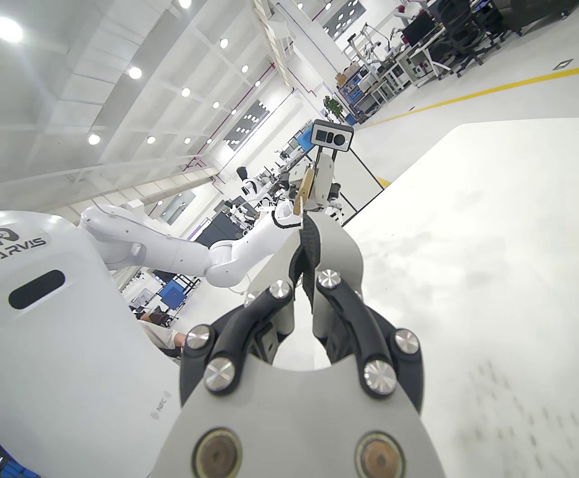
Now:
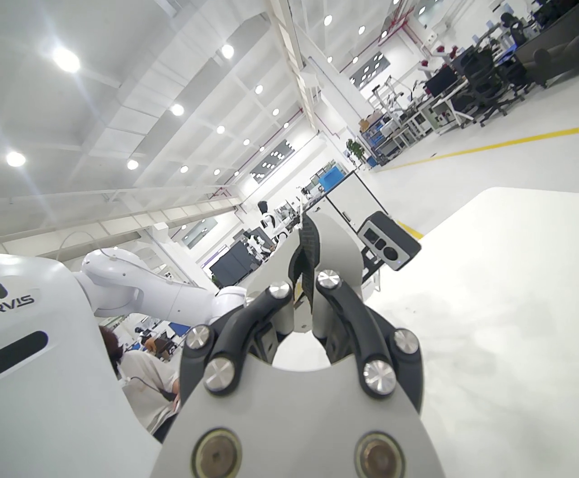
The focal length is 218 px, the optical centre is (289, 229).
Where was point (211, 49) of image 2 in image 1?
[165, 1]
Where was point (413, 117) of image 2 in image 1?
[390, 69]
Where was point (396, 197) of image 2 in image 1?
[374, 154]
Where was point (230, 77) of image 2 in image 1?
[190, 30]
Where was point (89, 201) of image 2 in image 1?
[54, 184]
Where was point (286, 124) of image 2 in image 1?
[258, 82]
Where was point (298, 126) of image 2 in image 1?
[271, 84]
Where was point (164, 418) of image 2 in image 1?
hidden
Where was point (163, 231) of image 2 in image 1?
[139, 208]
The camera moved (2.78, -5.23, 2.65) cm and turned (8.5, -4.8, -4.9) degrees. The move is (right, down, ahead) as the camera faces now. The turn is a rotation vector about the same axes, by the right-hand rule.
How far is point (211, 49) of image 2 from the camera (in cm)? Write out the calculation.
Match in image 1: (165, 1)
Lens distortion: too large to triangulate
Estimated depth: about 298.5 cm
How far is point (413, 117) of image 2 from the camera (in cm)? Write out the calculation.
Match in image 1: (390, 69)
Lens distortion: too large to triangulate
Estimated depth: about 485.6 cm
